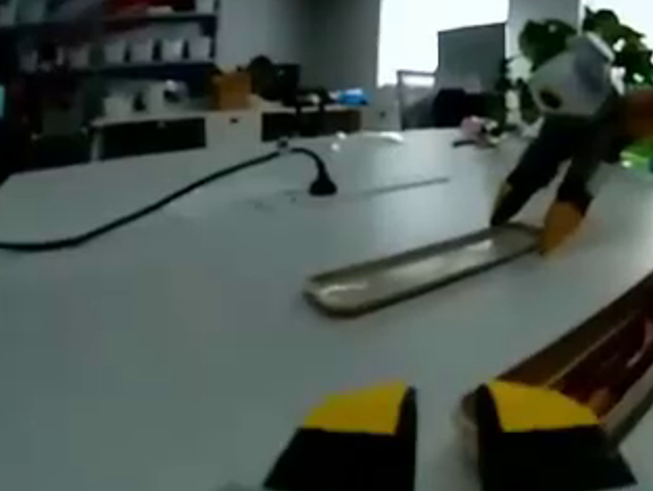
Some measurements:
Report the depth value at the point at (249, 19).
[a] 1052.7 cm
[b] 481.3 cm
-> b
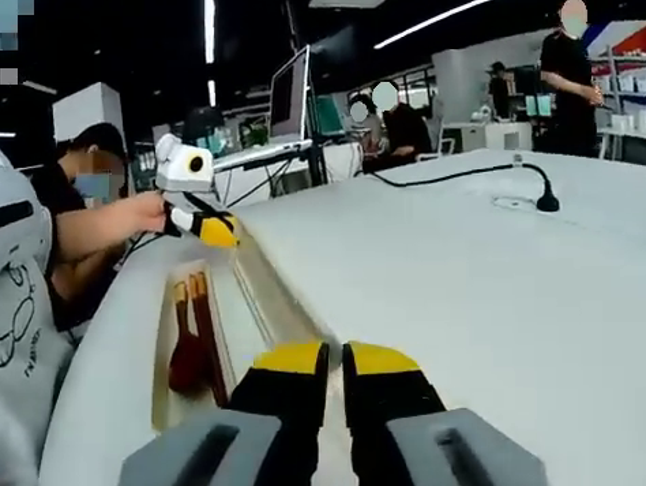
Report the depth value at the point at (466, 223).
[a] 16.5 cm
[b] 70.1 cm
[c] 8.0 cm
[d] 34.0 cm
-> d
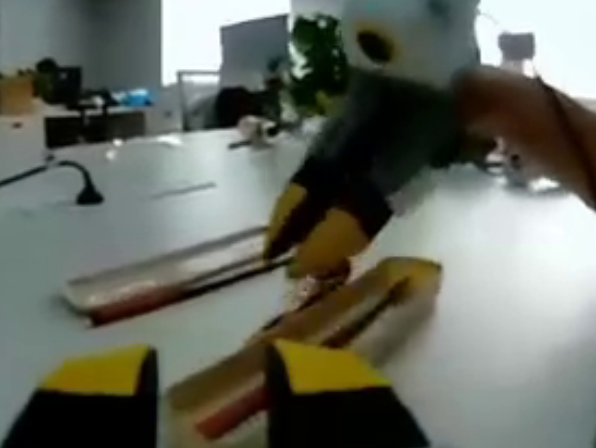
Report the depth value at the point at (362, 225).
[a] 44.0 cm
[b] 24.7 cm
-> b
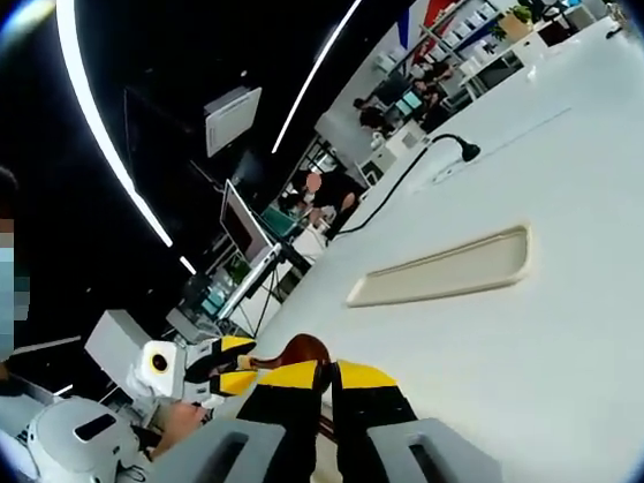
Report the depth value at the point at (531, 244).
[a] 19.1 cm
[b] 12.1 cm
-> b
